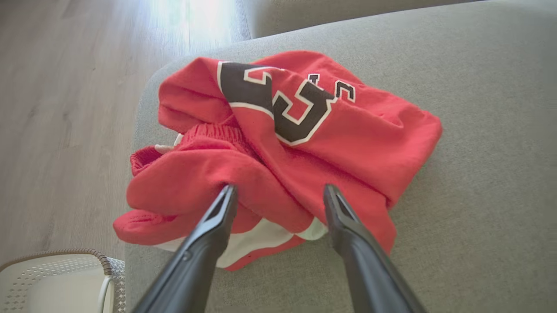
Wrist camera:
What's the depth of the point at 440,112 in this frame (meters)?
The depth is 0.270 m.
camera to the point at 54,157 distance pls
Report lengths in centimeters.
Its depth is about 70.4 cm.
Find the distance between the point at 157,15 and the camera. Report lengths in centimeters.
Around 114.1 cm.
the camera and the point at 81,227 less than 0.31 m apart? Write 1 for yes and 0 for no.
0
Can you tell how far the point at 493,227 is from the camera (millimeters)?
The depth is 215 mm.
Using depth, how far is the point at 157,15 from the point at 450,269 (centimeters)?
That's roughly 151.6 cm.
